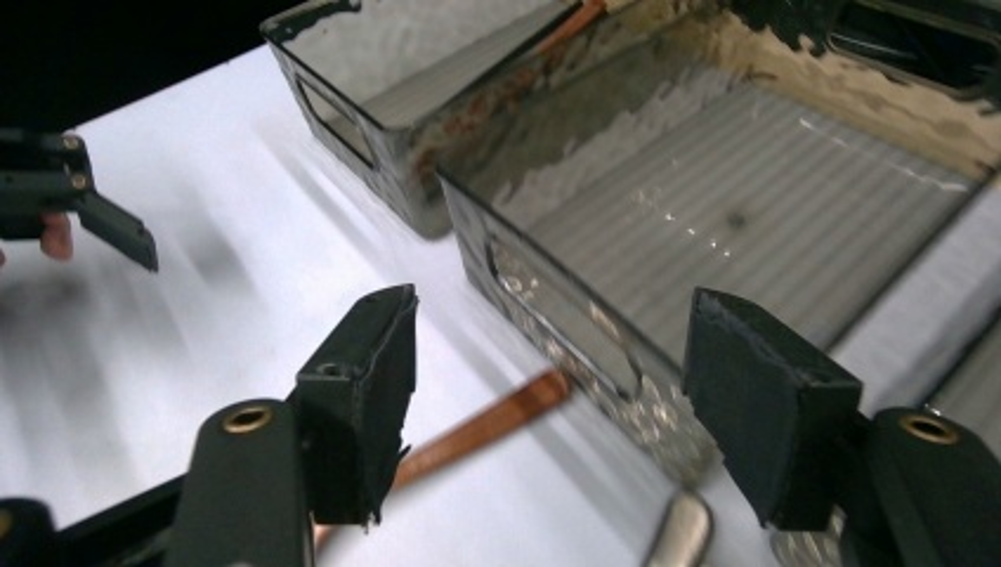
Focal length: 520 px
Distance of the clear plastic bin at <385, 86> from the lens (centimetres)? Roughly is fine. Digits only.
38
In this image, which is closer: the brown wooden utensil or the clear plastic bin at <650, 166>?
brown wooden utensil
